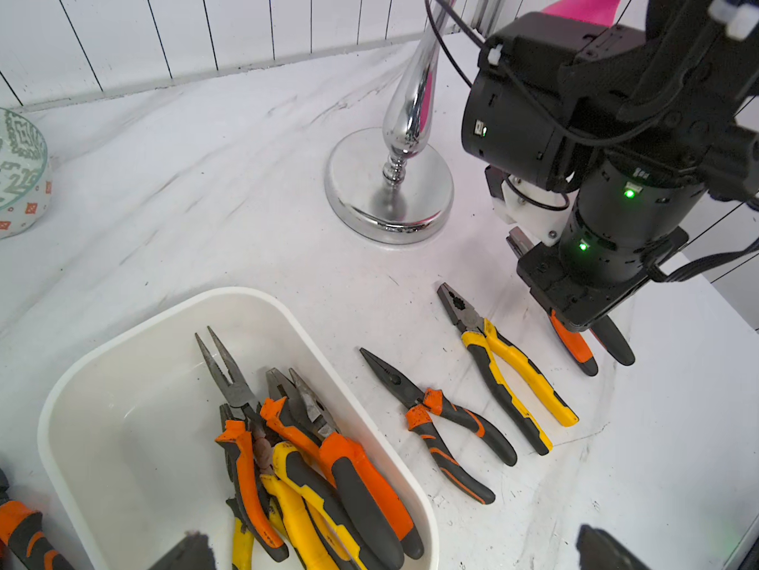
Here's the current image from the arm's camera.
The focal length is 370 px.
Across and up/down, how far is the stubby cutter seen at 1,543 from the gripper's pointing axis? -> Go 0.245 m to the left and 0.129 m down.
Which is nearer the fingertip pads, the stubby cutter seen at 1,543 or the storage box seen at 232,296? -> The nearer one: the storage box.
